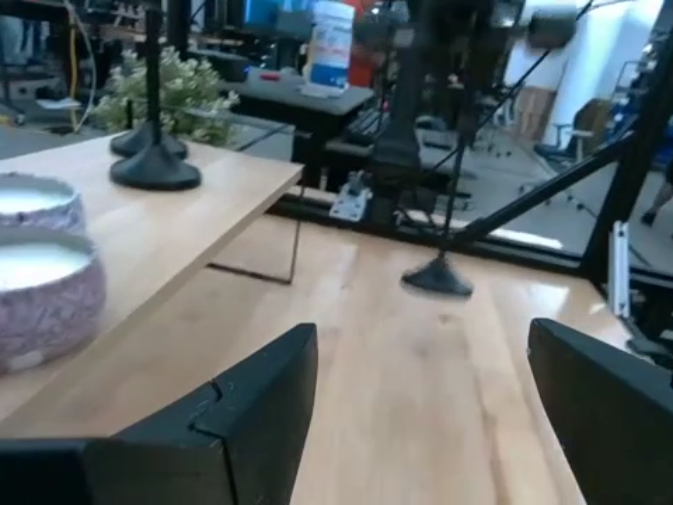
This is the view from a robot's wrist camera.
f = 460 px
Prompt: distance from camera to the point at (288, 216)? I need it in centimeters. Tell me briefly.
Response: 75.6 cm.

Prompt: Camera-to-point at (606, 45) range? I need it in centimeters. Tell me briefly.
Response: The depth is 423.0 cm.

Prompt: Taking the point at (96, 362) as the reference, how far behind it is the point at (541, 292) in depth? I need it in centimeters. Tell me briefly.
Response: Around 45.6 cm deeper.

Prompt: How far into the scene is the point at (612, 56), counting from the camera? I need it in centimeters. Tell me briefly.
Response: That's 421.5 cm.

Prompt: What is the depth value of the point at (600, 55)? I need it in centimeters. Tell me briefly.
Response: I'd estimate 426.9 cm.

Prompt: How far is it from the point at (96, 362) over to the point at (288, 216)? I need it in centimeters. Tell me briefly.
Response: I'd say 57.4 cm.

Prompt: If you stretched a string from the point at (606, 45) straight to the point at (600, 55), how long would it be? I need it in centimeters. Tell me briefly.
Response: Best guess: 9.7 cm.

